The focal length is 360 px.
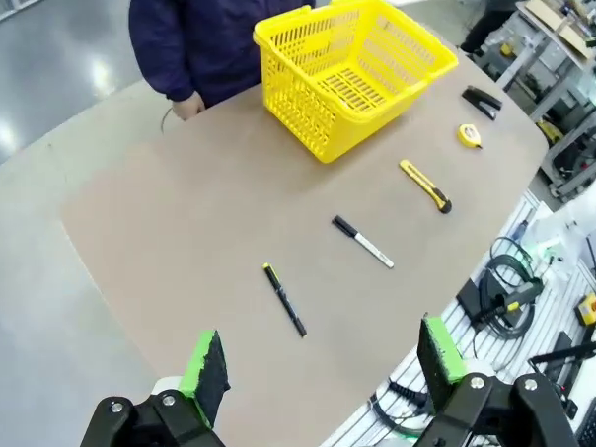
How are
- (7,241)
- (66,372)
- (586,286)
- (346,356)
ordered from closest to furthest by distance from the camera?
(346,356) < (586,286) < (66,372) < (7,241)

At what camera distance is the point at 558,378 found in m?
0.75

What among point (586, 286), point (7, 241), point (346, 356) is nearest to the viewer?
point (346, 356)

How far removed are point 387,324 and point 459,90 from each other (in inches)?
27.65

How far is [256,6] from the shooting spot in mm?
685

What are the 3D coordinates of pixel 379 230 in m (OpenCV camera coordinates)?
(0.150, 0.013, 0.649)

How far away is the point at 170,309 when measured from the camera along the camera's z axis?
51.5 centimetres

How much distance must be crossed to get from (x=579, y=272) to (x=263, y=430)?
1.11 meters

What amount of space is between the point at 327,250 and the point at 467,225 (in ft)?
1.07

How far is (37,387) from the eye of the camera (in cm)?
103.0

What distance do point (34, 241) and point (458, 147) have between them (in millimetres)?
1650

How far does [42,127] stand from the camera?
153.5 centimetres

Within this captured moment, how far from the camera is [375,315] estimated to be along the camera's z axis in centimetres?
58.0

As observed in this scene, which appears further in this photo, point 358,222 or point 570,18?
point 570,18

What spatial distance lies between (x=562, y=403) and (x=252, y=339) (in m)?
0.83

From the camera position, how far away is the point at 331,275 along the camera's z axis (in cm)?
59.2

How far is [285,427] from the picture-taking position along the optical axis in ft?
1.56

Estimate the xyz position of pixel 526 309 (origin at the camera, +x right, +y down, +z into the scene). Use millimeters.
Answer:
(621, 234, 814)

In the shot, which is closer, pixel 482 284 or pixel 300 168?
pixel 300 168

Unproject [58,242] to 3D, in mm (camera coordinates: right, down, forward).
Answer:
(-1035, 82, 1303)

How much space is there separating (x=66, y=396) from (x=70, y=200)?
1.00 metres

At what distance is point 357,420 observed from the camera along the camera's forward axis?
0.63 meters
